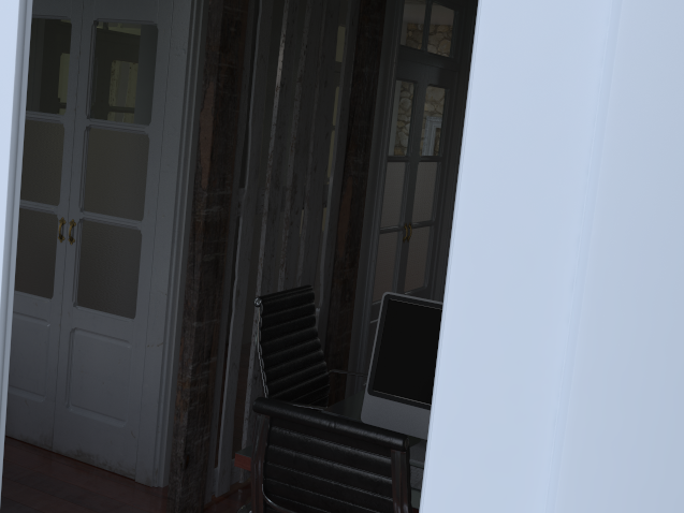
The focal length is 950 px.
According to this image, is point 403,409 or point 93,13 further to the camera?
point 93,13

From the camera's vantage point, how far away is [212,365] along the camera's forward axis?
396cm

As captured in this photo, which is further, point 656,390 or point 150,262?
point 150,262

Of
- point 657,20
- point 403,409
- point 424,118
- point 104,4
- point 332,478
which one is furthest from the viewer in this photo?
point 424,118

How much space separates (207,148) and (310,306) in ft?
2.65

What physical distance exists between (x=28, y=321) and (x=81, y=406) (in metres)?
0.50

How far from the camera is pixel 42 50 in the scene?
14.5 ft

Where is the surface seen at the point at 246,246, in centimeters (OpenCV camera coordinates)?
(-42, -5, 413)

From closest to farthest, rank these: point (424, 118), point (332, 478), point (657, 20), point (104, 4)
point (657, 20) → point (332, 478) → point (104, 4) → point (424, 118)

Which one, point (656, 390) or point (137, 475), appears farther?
point (137, 475)

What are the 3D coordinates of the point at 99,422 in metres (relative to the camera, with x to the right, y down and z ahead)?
(-1.13, 0.77, 4.45)

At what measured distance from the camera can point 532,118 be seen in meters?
0.36

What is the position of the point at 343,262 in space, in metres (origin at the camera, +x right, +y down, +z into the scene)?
(0.01, 0.03, 4.92)

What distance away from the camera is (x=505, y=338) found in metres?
0.37

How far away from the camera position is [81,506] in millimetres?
4057

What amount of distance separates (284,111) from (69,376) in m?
1.63

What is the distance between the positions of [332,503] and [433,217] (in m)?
3.81

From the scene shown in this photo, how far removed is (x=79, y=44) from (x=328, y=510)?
107 inches

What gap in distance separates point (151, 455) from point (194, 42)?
6.06 ft

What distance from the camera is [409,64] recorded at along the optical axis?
537 cm

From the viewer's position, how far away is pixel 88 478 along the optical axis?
435cm

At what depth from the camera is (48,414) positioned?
4.59 meters

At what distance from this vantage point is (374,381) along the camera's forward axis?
9.85 ft
